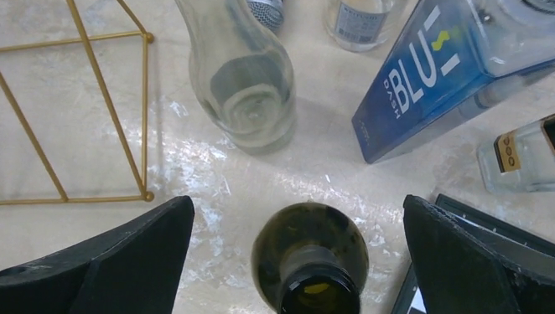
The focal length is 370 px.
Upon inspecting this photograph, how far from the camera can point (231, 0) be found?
0.17 metres

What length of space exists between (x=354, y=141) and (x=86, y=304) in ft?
1.19

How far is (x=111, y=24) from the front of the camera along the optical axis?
456mm

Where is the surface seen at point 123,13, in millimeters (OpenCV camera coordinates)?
(-188, -176, 457)

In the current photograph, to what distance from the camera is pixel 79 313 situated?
0.08m

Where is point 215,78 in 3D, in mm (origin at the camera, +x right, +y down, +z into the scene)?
(-40, -51, 237)

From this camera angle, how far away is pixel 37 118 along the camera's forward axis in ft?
1.45

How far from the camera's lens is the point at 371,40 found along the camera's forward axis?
1.318ft

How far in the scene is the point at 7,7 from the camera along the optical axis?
0.47 m

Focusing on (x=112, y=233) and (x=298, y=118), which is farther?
(x=298, y=118)

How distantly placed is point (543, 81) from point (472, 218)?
195mm

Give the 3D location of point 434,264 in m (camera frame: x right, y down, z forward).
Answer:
(0.047, 0.032, 0.105)

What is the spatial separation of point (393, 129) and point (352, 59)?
0.598 feet

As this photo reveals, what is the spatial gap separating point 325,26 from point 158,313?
38.7cm

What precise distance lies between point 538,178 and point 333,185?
7.82 inches

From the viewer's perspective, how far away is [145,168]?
42.3 centimetres

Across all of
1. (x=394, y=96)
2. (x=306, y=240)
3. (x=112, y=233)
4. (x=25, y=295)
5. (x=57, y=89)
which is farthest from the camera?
(x=57, y=89)

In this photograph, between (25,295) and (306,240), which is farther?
(306,240)

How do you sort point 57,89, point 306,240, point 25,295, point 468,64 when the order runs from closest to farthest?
point 25,295
point 468,64
point 306,240
point 57,89

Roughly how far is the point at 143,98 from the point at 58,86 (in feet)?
0.35

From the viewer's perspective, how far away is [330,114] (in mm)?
423

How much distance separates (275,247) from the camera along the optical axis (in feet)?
0.67

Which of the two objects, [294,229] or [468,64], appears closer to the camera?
[468,64]
